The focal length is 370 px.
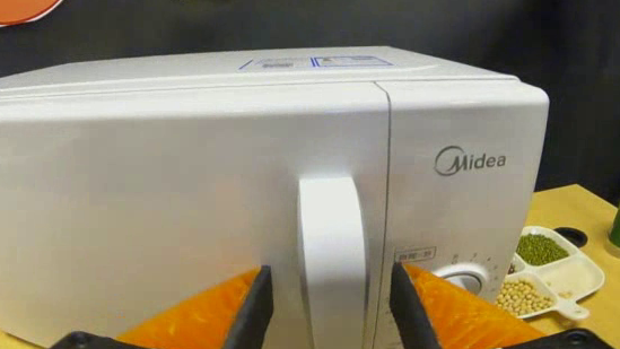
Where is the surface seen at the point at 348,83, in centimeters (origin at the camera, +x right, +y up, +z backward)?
(1.4, 3.9, -13.0)

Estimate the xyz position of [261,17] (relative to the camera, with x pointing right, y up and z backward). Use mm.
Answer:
(-79, 268, -500)

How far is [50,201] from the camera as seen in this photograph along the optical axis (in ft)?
0.419

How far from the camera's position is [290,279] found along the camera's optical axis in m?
0.145

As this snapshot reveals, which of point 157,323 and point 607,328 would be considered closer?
point 157,323

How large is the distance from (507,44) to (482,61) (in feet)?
0.199

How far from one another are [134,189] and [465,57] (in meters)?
0.553

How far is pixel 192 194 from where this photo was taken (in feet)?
0.413

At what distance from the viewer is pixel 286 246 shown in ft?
0.450

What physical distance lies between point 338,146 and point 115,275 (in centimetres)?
12.1

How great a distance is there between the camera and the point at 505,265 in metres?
0.153

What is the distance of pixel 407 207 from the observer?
0.132 meters

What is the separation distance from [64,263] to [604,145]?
2.682 ft

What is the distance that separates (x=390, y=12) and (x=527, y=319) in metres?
0.506

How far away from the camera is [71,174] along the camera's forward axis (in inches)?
4.80

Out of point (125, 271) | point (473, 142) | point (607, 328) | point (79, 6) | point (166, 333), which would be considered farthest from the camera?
point (79, 6)

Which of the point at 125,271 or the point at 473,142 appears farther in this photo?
the point at 125,271

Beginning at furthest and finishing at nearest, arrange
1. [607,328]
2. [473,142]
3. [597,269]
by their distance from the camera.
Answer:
[597,269], [607,328], [473,142]

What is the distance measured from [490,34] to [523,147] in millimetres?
504

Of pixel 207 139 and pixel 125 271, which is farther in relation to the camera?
pixel 125 271

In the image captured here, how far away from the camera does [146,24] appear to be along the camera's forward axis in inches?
18.94

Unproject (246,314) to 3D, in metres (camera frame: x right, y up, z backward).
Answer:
(-0.022, -0.055, -0.114)

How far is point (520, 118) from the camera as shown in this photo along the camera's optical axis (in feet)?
0.384
